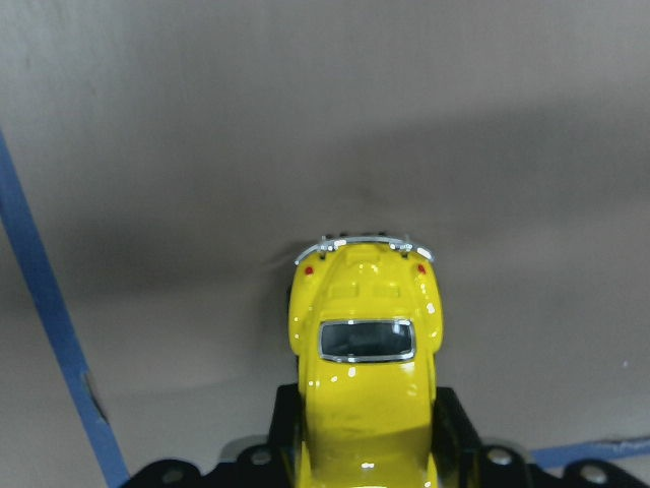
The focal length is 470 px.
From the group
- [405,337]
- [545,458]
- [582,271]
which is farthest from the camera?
[545,458]

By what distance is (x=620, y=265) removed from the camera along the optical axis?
165 millimetres

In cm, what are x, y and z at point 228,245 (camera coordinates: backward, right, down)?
(-15.9, -3.4, 0.1)

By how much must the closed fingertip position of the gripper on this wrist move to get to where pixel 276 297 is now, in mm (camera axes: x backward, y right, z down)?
(-7, -31, -39)

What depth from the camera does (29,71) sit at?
14.0 cm

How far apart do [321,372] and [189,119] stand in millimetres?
86

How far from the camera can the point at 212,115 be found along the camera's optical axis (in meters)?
0.144

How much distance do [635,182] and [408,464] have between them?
0.115 m

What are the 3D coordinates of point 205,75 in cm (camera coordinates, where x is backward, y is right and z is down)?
(-14.0, -3.7, -5.0)

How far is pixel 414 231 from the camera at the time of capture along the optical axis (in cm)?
15.8

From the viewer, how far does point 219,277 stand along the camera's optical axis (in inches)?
6.42

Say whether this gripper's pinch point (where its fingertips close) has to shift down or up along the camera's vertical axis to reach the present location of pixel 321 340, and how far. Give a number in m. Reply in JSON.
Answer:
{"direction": "up", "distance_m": 0.031}

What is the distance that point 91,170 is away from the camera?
0.150 m

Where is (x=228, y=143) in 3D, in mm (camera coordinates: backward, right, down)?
(-147, -32, -31)

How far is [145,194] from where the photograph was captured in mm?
152

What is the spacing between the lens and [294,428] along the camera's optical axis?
0.123m

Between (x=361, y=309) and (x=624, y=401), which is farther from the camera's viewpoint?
(x=624, y=401)

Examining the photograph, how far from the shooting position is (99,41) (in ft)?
0.451

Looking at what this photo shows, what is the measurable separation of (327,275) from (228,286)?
0.041 m

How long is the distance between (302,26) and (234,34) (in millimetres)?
20

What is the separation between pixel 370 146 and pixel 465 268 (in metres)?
0.054

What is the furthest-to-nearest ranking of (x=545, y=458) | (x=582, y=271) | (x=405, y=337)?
(x=545, y=458) > (x=582, y=271) > (x=405, y=337)

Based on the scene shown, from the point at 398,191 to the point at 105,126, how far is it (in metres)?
0.094

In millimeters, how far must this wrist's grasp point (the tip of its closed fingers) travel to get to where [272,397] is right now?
39

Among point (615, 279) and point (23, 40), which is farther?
point (615, 279)

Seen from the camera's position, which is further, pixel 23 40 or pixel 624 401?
pixel 624 401

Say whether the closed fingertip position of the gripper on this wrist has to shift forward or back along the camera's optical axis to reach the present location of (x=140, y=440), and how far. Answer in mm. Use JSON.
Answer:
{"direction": "forward", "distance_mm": 24}
